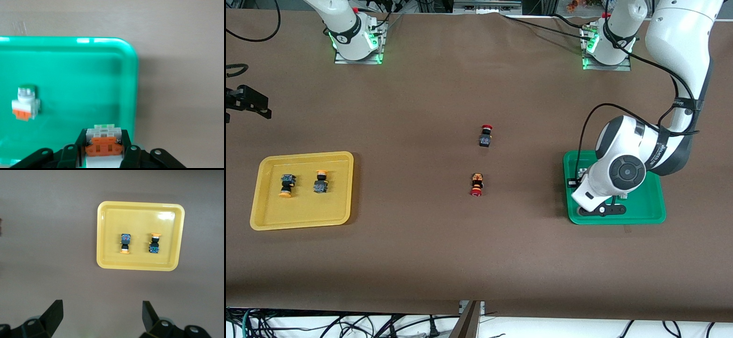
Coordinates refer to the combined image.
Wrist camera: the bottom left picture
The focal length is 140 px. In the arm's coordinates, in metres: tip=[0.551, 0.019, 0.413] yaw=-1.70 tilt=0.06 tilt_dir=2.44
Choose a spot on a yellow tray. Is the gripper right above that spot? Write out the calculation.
Yellow tray: at (140, 204)
Spot straight below the gripper: (112, 252)
Offset right in the image ≈ 0.110 m
Offset up in the image ≈ 0.188 m
Image right, in the arm's axes = (cos(yaw), sin(yaw)) = (cos(-1.70), sin(-1.70)) = (-0.129, -0.992)
Image up, in the arm's axes = (-sin(yaw), cos(yaw)) = (0.992, -0.129)
Move = offset right · image right + offset up · image up = 0.110 · (-0.129, -0.992) + 0.188 · (0.992, -0.129) = (0.172, -0.133) m
Goal = tip + move = (0.551, 0.019) + (0.172, -0.133) = (0.723, -0.114) m
Length of the move = √(0.172² + (-0.133)²) = 0.217 m
Lined up (within 0.02 m)? 0.217 ≥ 0.02, so no
